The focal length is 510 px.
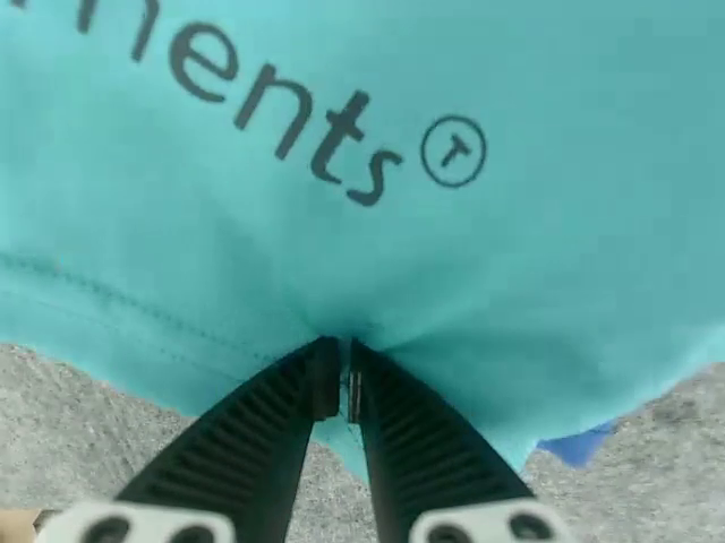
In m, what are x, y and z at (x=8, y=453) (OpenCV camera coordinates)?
(-0.161, 0.080, 0.223)

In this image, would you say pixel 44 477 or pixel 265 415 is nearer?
pixel 265 415

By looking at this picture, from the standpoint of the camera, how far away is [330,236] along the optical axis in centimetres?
9.6

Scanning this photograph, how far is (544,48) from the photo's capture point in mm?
73

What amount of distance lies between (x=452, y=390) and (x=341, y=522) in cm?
13.6

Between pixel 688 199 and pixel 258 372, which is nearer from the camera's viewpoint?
pixel 688 199

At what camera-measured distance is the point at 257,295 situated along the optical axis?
0.351 ft

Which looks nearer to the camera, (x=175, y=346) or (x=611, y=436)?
(x=175, y=346)

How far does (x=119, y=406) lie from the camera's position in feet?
0.646

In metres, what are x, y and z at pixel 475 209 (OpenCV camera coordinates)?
(0.017, -0.011, 0.087)

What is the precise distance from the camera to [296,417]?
0.102 metres

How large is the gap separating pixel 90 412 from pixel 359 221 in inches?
6.52

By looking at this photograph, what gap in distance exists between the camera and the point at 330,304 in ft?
0.351

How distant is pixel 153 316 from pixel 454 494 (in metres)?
0.071

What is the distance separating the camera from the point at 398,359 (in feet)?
0.371

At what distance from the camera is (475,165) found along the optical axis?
84 mm

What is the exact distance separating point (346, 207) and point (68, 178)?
0.051 metres

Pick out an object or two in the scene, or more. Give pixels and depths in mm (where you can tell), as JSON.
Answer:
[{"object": "teal shirt", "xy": [363, 170], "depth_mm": 89}, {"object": "blue shirt", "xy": [578, 445]}]
